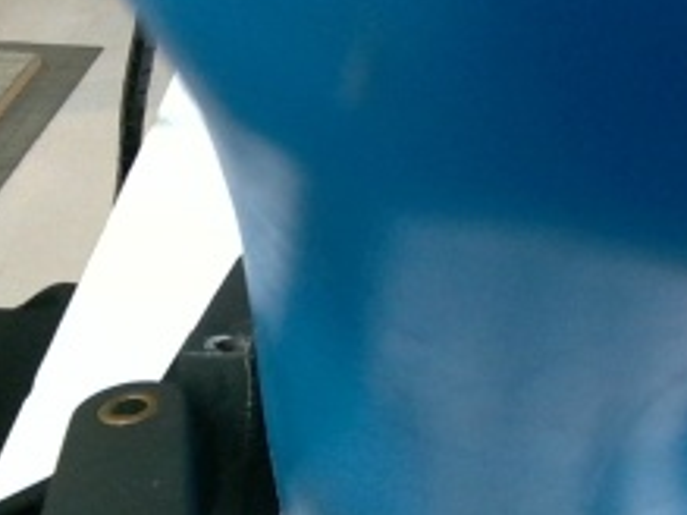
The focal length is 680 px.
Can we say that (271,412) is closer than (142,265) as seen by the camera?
Yes

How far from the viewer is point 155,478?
63 millimetres

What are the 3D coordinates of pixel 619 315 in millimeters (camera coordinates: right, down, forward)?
(20, 4, 49)

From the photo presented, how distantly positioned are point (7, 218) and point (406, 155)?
1.251 m

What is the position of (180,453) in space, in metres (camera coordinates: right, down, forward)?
(-0.015, 0.019, 0.066)

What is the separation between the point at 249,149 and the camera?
0.051 meters

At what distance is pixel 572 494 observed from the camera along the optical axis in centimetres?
6.3

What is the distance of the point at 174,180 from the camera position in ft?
0.909

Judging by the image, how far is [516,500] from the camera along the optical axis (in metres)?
0.064

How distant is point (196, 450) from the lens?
0.070 metres

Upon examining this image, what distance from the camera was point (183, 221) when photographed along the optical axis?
0.261 m

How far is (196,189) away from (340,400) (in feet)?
0.723

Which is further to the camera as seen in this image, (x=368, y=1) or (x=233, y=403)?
(x=233, y=403)

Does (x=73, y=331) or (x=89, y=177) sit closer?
(x=73, y=331)

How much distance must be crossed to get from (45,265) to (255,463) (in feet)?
3.619

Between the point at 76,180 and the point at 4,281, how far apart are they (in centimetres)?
23.9

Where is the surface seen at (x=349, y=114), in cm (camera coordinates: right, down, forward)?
(0.0, -0.9, 4.4)

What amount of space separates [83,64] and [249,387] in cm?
156.9

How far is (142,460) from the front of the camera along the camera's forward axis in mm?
65

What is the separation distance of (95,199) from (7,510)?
119.3cm

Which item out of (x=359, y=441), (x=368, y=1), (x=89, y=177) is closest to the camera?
(x=368, y=1)

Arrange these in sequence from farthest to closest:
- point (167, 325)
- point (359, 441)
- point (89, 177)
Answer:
point (89, 177) → point (167, 325) → point (359, 441)

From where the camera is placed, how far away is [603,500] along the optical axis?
0.063m
